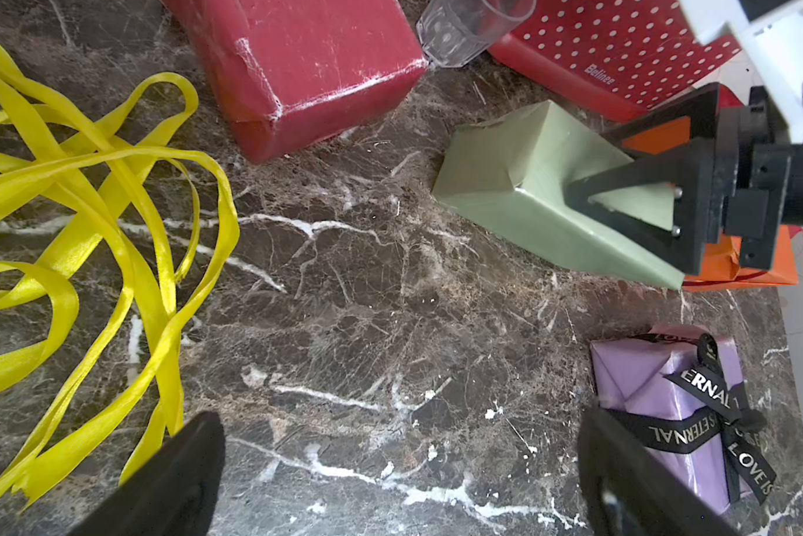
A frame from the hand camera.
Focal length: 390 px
- Is it an upward or downward move in the gripper's image to point at the yellow ribbon? Answer in a sentence.
- As shown by the wrist cam, the gripper reaches the yellow ribbon in aim by moving down.
- how far do the fingers have to go forward to get to the yellow ribbon
Answer in a sentence.
- Depth-wise, along the approach, the yellow ribbon lies in front of the fingers by 6.3 centimetres.
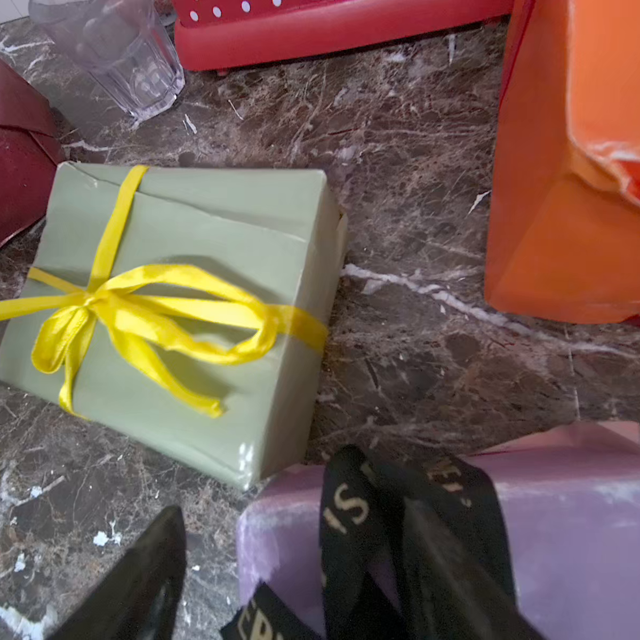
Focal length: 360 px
- Is it an upward or downward move in the gripper's image to point at the tied yellow bow located at [137, 316]? Answer in a sentence.
- As shown by the wrist cam, the gripper reaches the tied yellow bow located at [137, 316] in aim by moving up.
- how far do the fingers have to go forward to get to the tied yellow bow located at [137, 316]
Answer in a sentence.
- Depth-wise, along the approach, the tied yellow bow located at [137, 316] lies in front of the fingers by 7.2 centimetres.
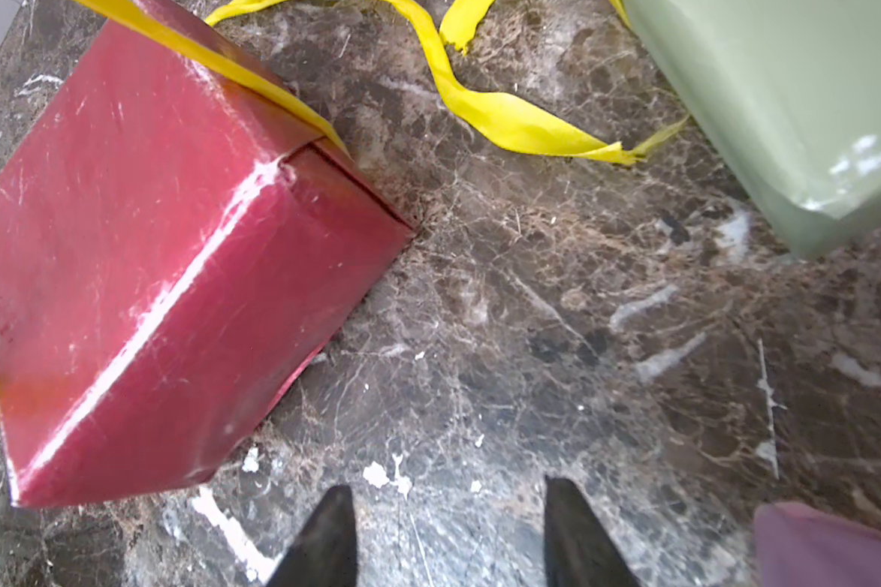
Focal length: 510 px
- Is it an upward or downward move in the gripper's image to point at the yellow ribbon located at [529, 131]? Answer in a sentence.
- As shown by the wrist cam, the gripper reaches the yellow ribbon located at [529, 131] in aim by moving up.
- how far do the fingers have to go forward to get to the yellow ribbon located at [529, 131]
Answer in a sentence.
- Depth-wise, along the approach, the yellow ribbon located at [529, 131] lies in front of the fingers by 12.3 centimetres.
